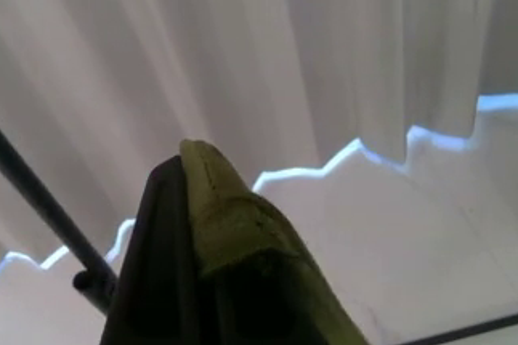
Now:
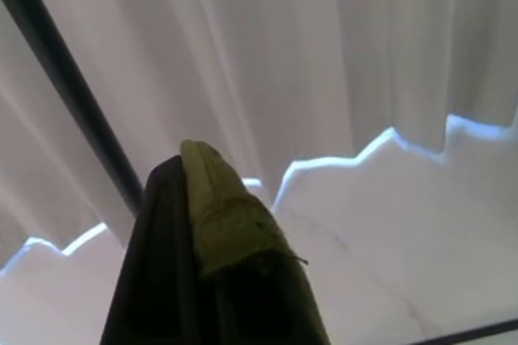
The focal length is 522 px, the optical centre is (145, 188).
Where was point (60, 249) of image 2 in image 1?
[38, 263]
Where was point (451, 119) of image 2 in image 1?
[414, 130]
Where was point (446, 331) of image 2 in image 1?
[407, 338]
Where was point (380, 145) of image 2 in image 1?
[347, 156]
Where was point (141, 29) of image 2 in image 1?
[104, 52]
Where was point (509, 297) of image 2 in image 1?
[467, 304]
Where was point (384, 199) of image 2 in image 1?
[350, 209]
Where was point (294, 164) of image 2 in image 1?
[263, 175]
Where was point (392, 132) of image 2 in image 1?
[358, 143]
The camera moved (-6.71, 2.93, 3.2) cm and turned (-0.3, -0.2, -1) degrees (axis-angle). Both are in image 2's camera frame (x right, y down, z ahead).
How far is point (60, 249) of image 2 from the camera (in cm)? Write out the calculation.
In image 1: (38, 263)
Lens distortion: small
Without the rotation = (38, 263) rotated by (0.3, 0.2, 1) degrees = (39, 258)
Shift in x = 39 - 60 = -21 px
Pixels from centre = 39 - 145 = -106 px
Depth = (focal length * move right - pixels from centre * move ahead) / shift = (522 * (-6.71) - (-106) * 3.2) / (-21) = (-3502.62 - (-339.2)) / (-21) = -3163.42 / (-21) = 150.6 cm
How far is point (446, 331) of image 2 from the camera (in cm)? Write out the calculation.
In image 1: (407, 338)
Lens distortion: small
Without the rotation = (407, 338) rotated by (0.3, 0.2, 1) degrees = (406, 340)
Shift in x = 406 - 446 = -40 px
Pixels from centre = 406 - 145 = 261 px
Depth = (focal length * move right - pixels from centre * move ahead) / shift = (522 * (-6.71) - 261 * 3.2) / (-40) = (-3502.62 - 835.2) / (-40) = -4337.82 / (-40) = 108.4 cm
